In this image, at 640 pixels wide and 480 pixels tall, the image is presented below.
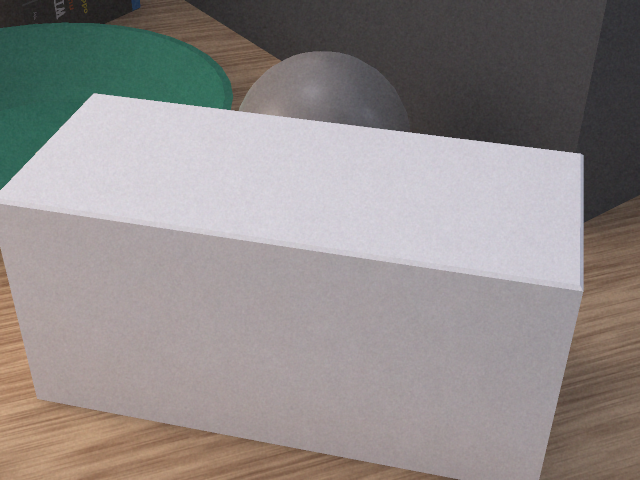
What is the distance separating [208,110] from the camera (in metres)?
0.23

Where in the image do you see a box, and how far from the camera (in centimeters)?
[301,282], 19.3 centimeters

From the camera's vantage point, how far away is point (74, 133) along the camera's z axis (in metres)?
0.22

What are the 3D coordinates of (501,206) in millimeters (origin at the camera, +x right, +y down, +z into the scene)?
(40, -7, 200)

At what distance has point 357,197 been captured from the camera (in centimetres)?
20.2

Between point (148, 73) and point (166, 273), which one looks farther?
point (148, 73)

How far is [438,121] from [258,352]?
0.15 metres

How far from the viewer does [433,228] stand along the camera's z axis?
0.633 feet

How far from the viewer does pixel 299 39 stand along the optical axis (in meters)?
0.39

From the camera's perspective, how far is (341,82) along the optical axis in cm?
26.8

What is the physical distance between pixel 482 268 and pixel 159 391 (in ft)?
0.29

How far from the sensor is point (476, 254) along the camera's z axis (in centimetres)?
18.6

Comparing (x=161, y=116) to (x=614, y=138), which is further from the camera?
(x=614, y=138)

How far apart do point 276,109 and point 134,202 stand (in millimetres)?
80

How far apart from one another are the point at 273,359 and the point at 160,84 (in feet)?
0.59

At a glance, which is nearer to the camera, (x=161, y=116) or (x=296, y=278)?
(x=296, y=278)

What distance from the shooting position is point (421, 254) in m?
0.19

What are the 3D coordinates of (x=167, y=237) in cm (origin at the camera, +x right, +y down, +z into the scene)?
(-3.3, -0.1, 19.5)
